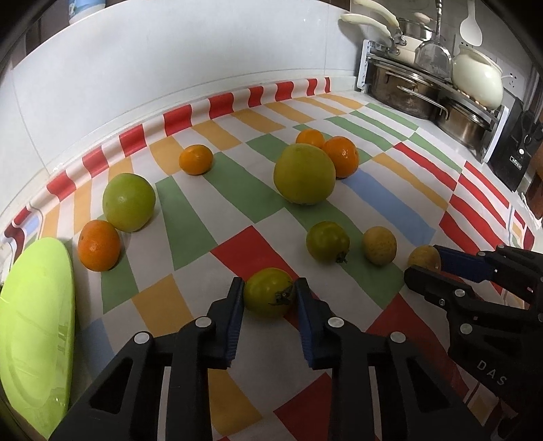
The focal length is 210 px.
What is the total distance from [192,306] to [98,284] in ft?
0.299

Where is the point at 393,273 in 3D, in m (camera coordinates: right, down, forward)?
(0.091, 0.032, 0.131)

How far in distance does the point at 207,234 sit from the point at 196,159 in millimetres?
83

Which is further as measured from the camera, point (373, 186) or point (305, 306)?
point (373, 186)

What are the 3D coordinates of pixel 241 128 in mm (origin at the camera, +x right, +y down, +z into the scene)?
(-40, -146, 269)

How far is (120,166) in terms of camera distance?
0.228 m

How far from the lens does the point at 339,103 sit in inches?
13.69

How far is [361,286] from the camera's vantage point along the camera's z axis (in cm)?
12.7

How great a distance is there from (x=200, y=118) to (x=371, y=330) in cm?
34.3

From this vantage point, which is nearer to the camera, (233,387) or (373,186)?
(233,387)

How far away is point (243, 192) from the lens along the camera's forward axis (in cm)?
18.3

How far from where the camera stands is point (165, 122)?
249 millimetres

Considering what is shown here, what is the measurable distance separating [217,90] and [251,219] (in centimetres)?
26.1

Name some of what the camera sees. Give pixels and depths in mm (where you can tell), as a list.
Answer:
- small green tomato (268, 292): 102 mm
- yellow fruit (379, 244): 124 mm
- rack (457, 92)
- green apple (128, 202): 134 mm
- large yellow-green fruit (304, 173): 143 mm
- lime-green plate (34, 339)

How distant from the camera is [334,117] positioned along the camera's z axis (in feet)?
0.992

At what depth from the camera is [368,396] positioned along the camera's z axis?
40 millimetres

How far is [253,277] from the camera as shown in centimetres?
11.0

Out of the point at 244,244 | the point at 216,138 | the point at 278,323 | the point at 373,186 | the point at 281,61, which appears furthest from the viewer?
the point at 281,61
